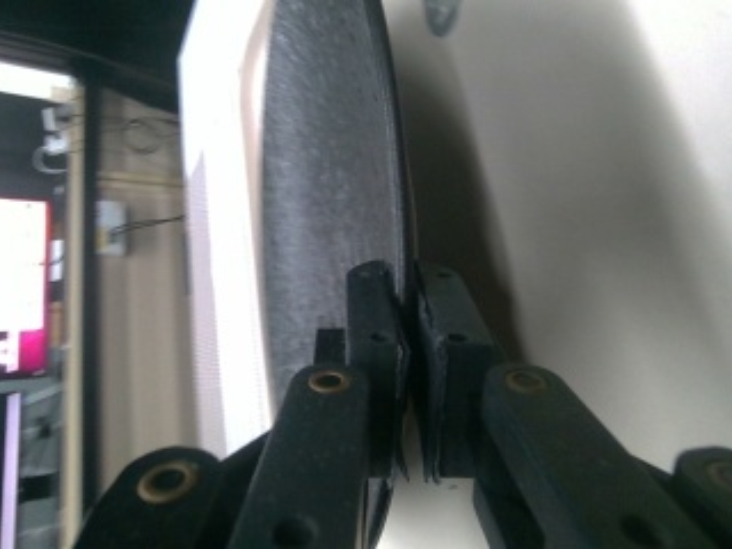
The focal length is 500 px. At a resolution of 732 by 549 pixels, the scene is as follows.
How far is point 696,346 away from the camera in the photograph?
0.101 meters

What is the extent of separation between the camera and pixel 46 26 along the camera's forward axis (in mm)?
1204

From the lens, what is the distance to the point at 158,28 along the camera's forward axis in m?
1.333

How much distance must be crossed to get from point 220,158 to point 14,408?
5.109ft

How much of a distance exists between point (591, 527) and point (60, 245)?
1915 millimetres

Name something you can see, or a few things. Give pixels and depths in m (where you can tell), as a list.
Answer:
- tray [605,229]: 0.118 m
- thin plate [330,172]

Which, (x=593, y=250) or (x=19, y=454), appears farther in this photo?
(x=19, y=454)

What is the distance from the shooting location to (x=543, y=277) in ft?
0.436

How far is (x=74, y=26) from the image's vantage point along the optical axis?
4.045ft

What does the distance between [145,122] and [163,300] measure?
24.65 inches

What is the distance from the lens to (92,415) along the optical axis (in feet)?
3.432

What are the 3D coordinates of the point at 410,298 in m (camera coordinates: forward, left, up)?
(0.099, -0.009, -0.005)

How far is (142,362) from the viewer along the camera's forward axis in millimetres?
1384

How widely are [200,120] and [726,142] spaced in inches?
19.17

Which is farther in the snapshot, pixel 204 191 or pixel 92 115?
pixel 92 115

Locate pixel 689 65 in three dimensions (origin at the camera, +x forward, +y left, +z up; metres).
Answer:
(0.102, -0.066, 0.043)

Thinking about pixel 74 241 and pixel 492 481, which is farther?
pixel 74 241

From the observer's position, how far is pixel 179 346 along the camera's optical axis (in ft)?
4.782
